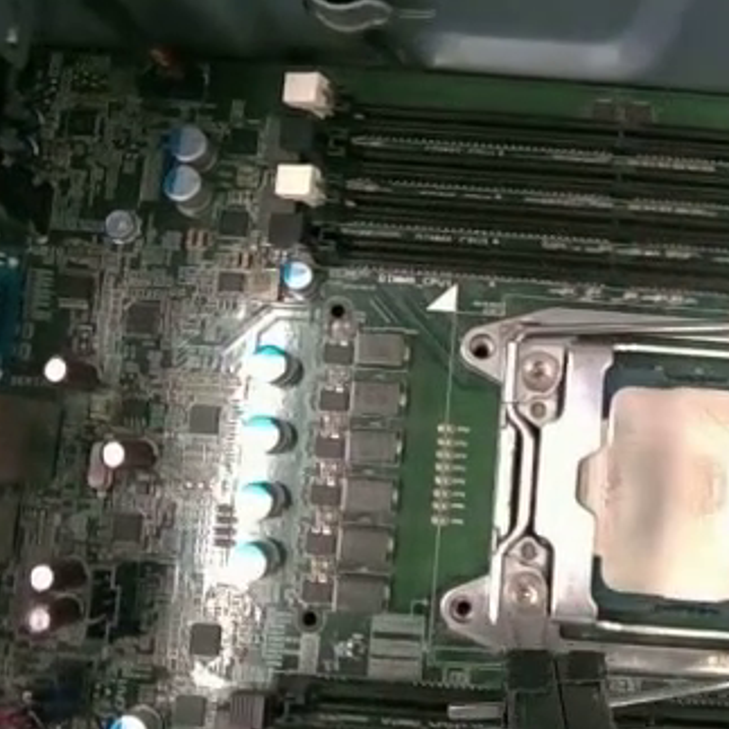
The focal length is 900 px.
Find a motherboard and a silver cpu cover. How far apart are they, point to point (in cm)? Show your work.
Motherboard: pixel (434, 371), depth ≈ 19.5 cm
Silver cpu cover: pixel (723, 504), depth ≈ 18.5 cm
Offset across the image ≈ 6.6 cm
Depth offset = 19.5 - 18.5 = 1.0 cm
Straight-line distance = √(offset across the image² + depth offset²) = √(6.6² + 1.0²) = 6.7 cm
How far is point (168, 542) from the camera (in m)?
0.190
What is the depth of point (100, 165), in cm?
20.0
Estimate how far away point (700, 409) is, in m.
0.187
